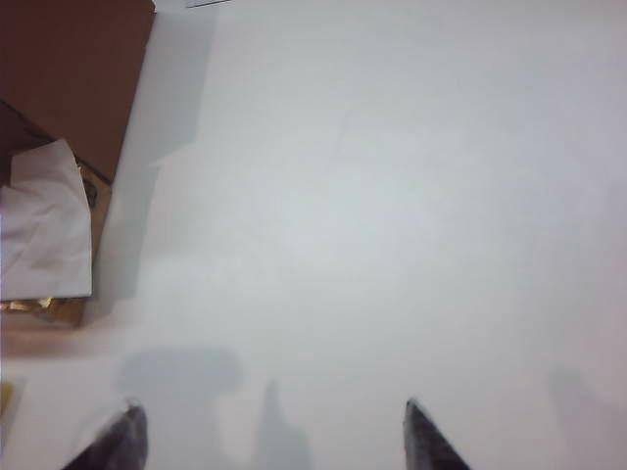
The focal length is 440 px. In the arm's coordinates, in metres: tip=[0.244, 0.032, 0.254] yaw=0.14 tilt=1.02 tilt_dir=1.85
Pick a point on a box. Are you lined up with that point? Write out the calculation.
Box: at (71, 53)
Going straight down, the gripper lands at: (383, 440)
Error right in the picture ≈ -0.242 m
Error up in the picture ≈ 0.292 m
Picture right, in the arm's axes = (cos(yaw), sin(yaw)) = (cos(0.14), sin(0.14)) = (0.990, 0.140)
Picture up, in the arm's axes = (-sin(yaw), cos(yaw)) = (-0.140, 0.990)
Move = error right · picture right + error up · picture up = -0.242 · (0.990, 0.140) + 0.292 · (-0.140, 0.990) = (-0.280, 0.255) m
New position = tip + move = (0.244, 0.032) + (-0.280, 0.255) = (-0.036, 0.287) m
Distance to move = √((-0.280)² + 0.255²) = 0.379 m
Lined up (within 0.02 m)? 0.379 ≥ 0.02, so no
